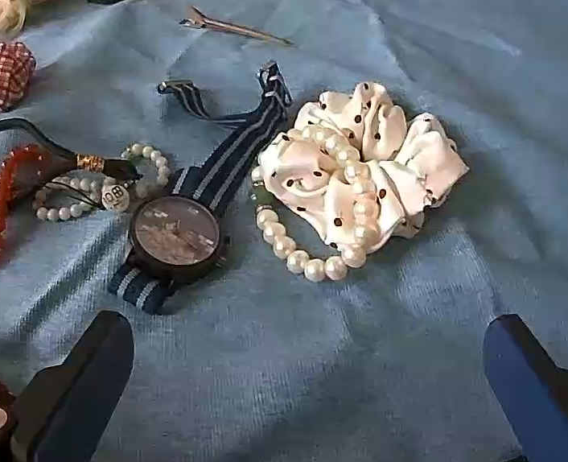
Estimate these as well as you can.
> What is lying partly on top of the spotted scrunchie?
A pearl bracelet
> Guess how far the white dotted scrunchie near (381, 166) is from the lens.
7.7 in.
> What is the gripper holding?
Nothing
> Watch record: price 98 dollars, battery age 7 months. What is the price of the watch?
The watch's price is 98 dollars.
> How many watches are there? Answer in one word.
One
